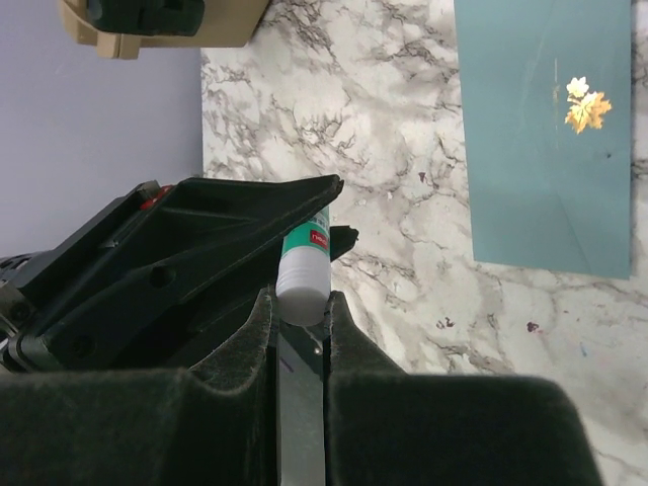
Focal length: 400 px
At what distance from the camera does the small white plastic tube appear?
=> It's 0.140 metres away.
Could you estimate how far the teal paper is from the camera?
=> 0.265 metres from the camera.
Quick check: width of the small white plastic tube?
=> Approximately 0.018 metres.
